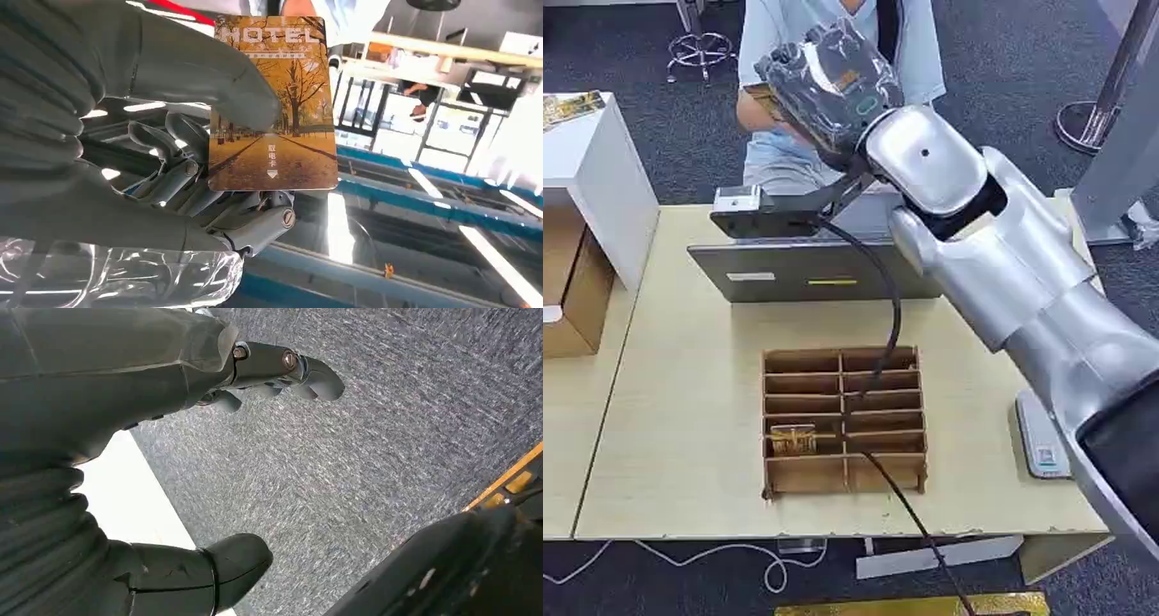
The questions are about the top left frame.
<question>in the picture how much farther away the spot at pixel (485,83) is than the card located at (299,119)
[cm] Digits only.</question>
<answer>235</answer>
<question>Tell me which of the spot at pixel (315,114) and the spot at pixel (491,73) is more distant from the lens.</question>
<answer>spot at pixel (491,73)</answer>
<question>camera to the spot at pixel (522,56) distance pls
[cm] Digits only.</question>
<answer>214</answer>
